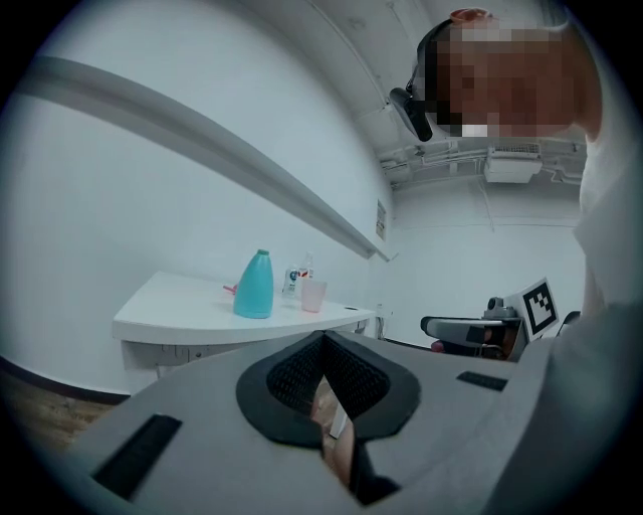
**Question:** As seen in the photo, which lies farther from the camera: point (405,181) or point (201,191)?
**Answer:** point (405,181)

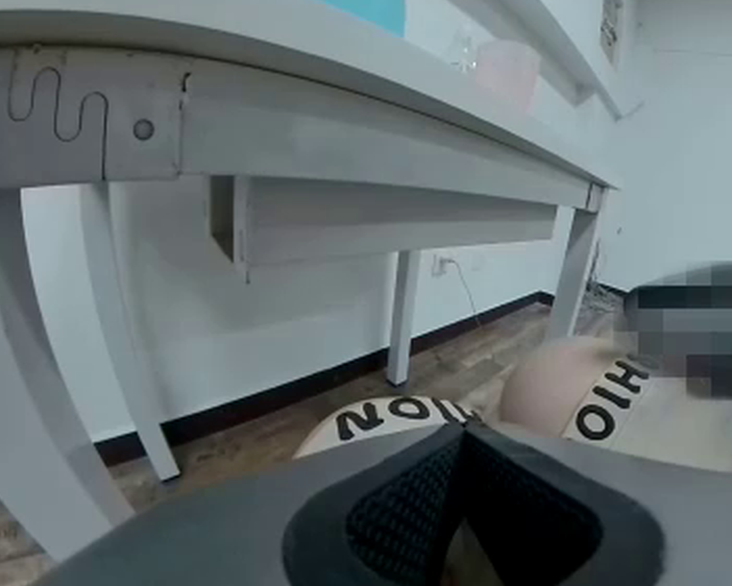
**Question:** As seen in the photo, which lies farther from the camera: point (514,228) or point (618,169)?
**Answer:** point (618,169)

